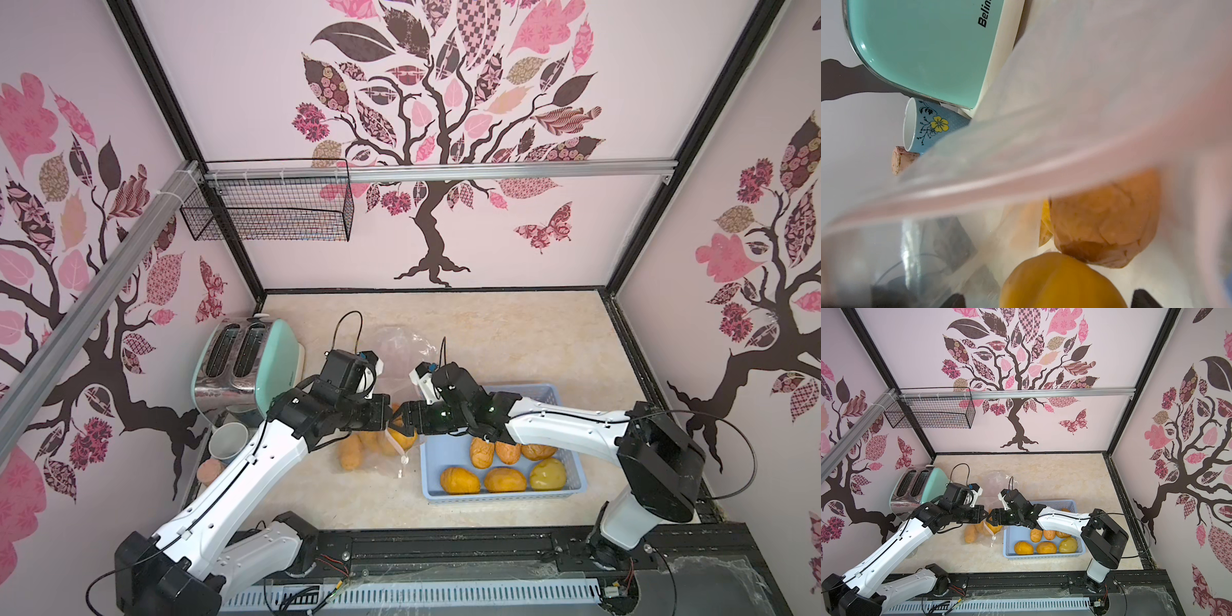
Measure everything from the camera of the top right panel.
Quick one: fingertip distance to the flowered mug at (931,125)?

It's 336 millimetres.

